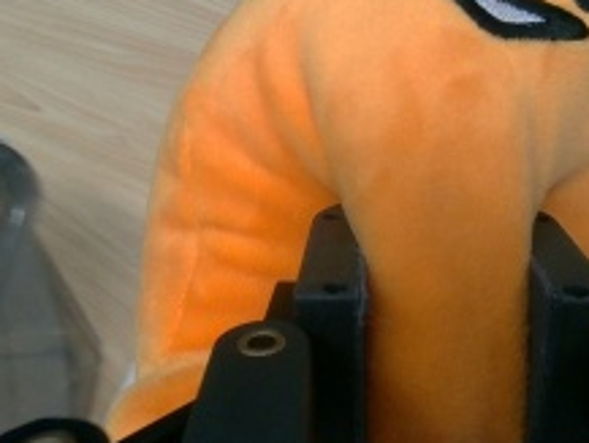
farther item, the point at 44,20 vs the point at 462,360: the point at 44,20
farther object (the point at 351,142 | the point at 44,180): the point at 44,180
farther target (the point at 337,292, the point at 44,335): the point at 44,335
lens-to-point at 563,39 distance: 85 mm
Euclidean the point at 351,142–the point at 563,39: 37 mm
